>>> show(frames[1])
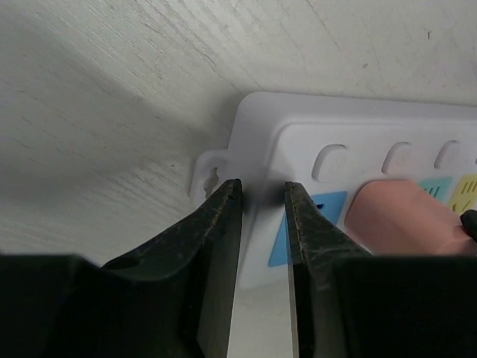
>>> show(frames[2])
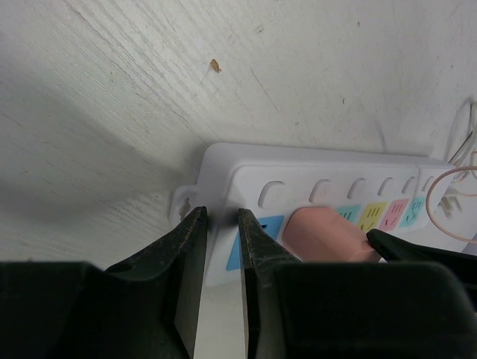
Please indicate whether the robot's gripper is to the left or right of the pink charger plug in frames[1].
left
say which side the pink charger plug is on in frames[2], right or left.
right
